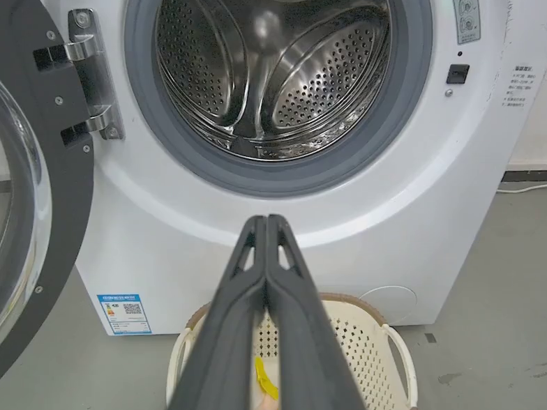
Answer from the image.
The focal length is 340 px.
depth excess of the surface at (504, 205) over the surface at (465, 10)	642 mm
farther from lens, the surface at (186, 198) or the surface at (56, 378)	the surface at (56, 378)
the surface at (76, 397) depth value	552 mm
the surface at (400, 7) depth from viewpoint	347 mm
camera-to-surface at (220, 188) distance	464 mm
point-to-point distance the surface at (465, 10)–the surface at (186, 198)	394 mm
